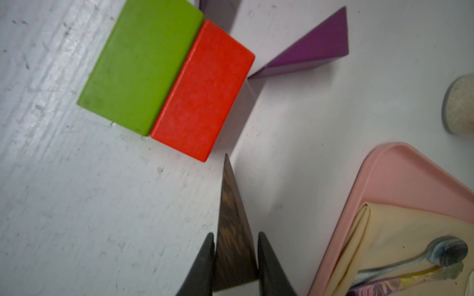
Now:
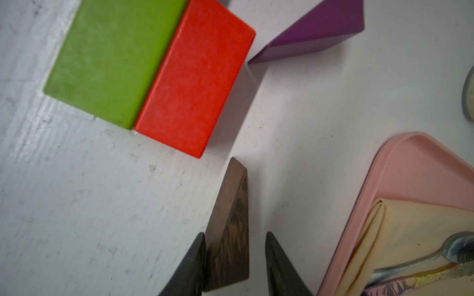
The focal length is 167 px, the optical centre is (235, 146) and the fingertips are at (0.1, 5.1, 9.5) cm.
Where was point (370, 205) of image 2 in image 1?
[357, 209]
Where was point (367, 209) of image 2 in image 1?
[354, 212]
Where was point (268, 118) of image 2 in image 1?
[265, 127]
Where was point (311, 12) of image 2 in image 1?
[302, 39]
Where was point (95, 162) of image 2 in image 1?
[110, 163]
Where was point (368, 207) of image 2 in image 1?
[355, 211]
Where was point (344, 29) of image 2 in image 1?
[332, 54]
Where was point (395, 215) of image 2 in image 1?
[379, 218]
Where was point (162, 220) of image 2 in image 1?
[167, 218]
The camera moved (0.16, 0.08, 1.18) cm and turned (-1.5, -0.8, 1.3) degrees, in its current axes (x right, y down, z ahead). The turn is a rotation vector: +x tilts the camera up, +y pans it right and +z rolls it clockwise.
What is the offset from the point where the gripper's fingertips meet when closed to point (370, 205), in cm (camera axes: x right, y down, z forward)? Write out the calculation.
Same point in image 1: (357, 209)
Lens distortion: small
Corrected for the turn = (357, 209) rotated by (1.5, 0.8, -1.3) degrees = (361, 202)
Shift in x = 361 - 370 = -9 px, too small to triangulate
Estimated depth ~ 13.1 cm
Right of the camera ~ 10.7 cm
Down from the camera ~ 4.4 cm
From the fingertips = (right, down, depth) - fingertips = (10.7, 4.4, 13.1) - (0.1, 5.1, 9.5) = (10.6, -0.7, 3.6) cm
Is that point where the fingertips would close? no
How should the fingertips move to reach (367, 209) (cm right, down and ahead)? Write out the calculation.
Same point in image 1: (354, 212)
Lens distortion: small
Corrected for the turn = (354, 212) rotated by (1.5, 0.8, -1.3) degrees = (358, 205)
Shift in x = 358 - 367 = -9 px, too small to triangulate
Estimated depth ~ 13.1 cm
Right of the camera ~ 10.4 cm
Down from the camera ~ 4.6 cm
From the fingertips = (right, down, depth) - fingertips = (10.4, 4.6, 13.1) - (0.1, 5.1, 9.5) = (10.3, -0.5, 3.6) cm
Is that point where the fingertips would close? no
